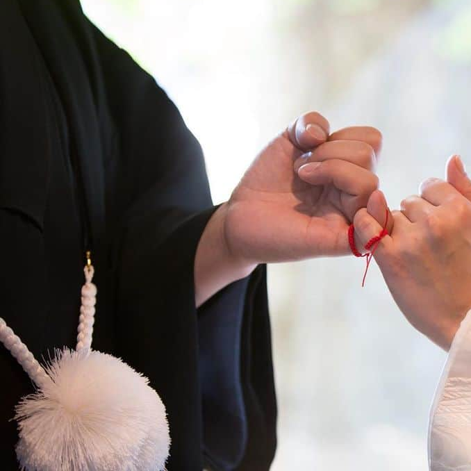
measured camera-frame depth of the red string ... 74 cm
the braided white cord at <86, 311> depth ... 80 cm
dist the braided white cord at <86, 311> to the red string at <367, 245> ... 22 cm
